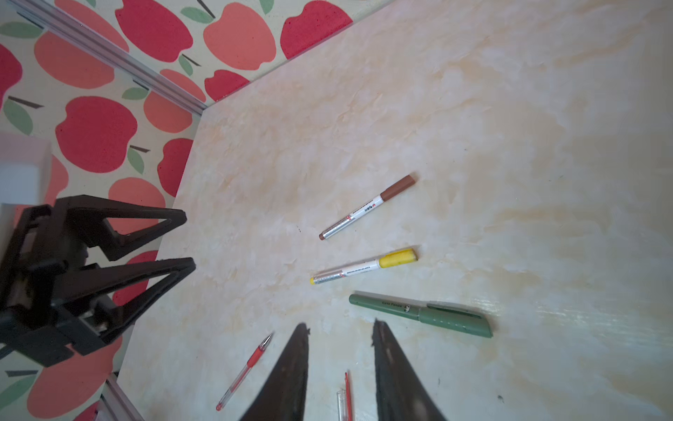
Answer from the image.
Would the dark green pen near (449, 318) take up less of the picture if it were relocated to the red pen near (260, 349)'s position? yes
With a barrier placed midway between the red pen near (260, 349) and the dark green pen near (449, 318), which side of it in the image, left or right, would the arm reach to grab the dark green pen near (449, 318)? right
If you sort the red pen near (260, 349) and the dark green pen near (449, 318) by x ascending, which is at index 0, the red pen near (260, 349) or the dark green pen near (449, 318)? the red pen
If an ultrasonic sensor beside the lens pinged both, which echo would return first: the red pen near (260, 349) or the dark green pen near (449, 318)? the dark green pen
